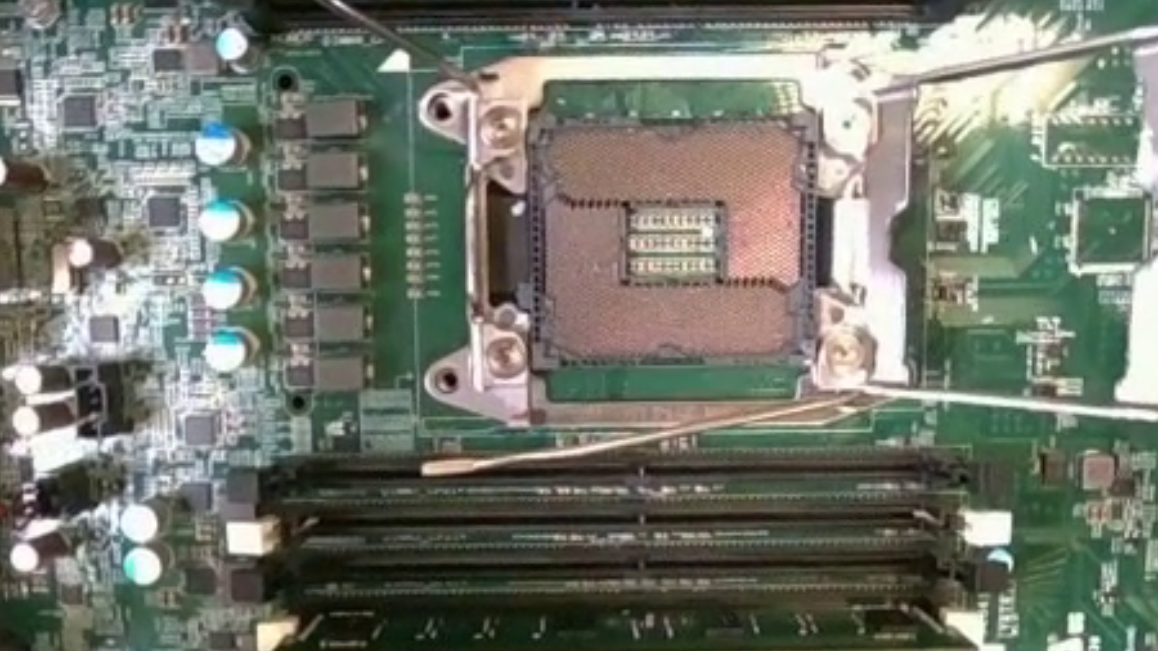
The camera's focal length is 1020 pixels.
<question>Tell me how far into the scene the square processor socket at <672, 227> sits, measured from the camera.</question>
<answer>208 mm</answer>
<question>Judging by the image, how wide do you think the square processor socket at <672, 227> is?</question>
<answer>57 mm</answer>
